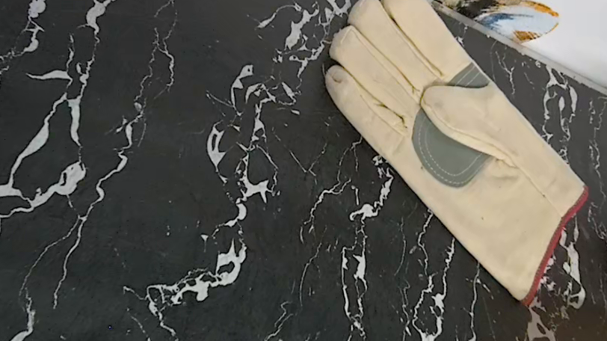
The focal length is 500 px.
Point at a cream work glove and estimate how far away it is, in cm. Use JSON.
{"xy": [422, 104], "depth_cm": 40.0}
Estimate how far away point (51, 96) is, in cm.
30.8
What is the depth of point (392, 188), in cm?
38.0
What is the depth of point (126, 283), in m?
0.29
